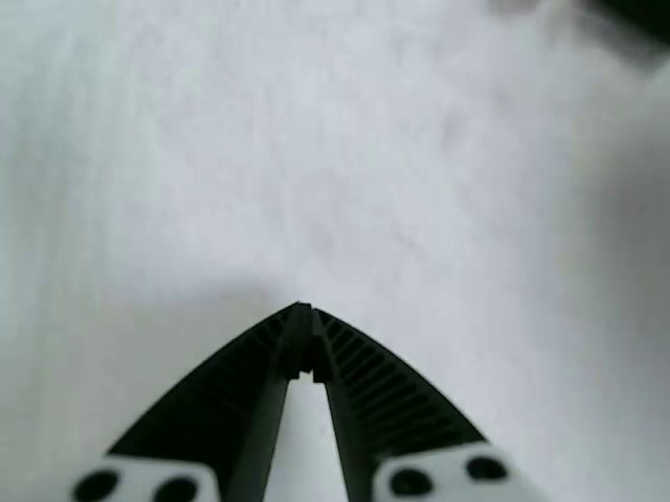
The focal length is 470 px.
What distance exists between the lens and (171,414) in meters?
0.089

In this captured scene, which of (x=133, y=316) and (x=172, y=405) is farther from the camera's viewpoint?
(x=133, y=316)

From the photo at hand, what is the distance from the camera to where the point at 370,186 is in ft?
0.473

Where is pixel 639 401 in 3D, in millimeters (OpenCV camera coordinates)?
(83, 41, 129)

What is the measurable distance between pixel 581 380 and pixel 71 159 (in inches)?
6.63

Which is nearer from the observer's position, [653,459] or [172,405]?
[172,405]

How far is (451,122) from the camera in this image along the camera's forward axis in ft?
0.477

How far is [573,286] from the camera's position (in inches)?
5.33

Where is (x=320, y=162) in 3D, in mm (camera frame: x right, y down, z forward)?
(-5, -28, 146)

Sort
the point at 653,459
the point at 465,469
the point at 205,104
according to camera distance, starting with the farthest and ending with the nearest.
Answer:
the point at 205,104, the point at 653,459, the point at 465,469

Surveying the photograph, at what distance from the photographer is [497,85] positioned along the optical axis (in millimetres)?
146

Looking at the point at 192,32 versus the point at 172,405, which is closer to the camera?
the point at 172,405

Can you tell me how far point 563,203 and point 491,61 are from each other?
49 millimetres

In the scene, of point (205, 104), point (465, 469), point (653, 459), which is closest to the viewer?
point (465, 469)

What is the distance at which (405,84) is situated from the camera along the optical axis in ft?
0.486

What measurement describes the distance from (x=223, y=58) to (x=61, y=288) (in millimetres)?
89

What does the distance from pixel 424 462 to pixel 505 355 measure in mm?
67

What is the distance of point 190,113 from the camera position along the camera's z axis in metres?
0.153

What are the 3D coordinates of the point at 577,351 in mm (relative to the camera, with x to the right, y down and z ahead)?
(67, 28, 132)

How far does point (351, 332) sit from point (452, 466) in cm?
4.9

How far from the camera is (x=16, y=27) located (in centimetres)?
16.0

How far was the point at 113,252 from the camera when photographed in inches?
5.80
